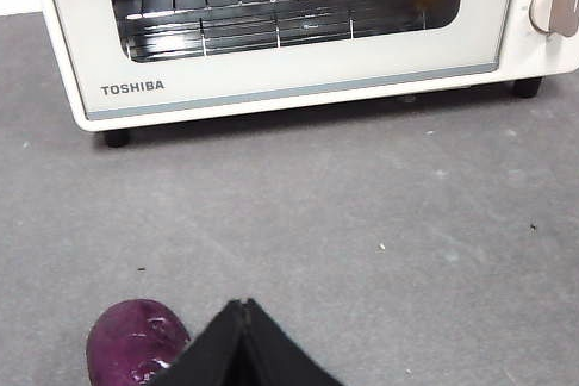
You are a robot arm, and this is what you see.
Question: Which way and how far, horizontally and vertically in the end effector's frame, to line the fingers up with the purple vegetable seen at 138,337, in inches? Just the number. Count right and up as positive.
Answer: [-1.6, -2.0]

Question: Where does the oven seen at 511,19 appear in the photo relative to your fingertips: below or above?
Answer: above

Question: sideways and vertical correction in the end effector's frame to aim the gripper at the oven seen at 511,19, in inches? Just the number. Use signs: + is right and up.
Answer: [6.9, 2.4]

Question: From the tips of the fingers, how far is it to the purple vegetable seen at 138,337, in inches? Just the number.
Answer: 3.9

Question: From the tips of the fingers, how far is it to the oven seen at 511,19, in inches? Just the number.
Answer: 13.0

